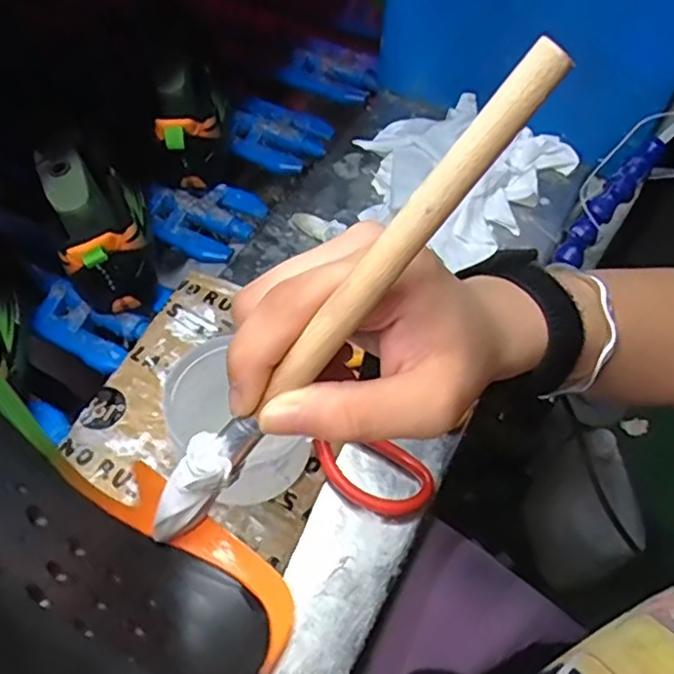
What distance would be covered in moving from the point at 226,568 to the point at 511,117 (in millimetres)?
175

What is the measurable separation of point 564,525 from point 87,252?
1.006 m

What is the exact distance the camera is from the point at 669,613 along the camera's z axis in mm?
232

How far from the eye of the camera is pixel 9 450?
0.631 ft

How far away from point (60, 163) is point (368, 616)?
1.256 ft

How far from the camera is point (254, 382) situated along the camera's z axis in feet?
0.636

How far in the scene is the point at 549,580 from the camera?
119.7 cm

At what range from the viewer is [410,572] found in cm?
55.9

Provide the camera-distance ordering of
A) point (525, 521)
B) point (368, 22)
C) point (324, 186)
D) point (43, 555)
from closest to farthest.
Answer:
point (43, 555)
point (324, 186)
point (368, 22)
point (525, 521)

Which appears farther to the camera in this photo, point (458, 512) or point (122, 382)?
point (458, 512)

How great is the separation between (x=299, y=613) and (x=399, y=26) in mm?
565

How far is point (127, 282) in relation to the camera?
1.706 ft

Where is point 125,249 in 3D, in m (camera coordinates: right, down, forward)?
(-0.165, -0.068, 0.504)

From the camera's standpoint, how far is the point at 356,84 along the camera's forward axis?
78.0 cm

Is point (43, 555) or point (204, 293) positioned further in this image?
point (204, 293)

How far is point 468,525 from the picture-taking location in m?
1.248

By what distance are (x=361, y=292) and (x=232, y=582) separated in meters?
0.120

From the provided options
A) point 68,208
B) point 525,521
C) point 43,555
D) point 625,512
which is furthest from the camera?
point 525,521

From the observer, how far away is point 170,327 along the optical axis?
504 mm

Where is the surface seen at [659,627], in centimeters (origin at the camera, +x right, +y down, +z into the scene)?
(11.4, 10.3, 22.9)

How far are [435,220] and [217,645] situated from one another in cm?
15.1

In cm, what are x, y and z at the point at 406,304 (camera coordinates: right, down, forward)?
(2.1, -1.0, 19.5)

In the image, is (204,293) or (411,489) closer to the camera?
(411,489)
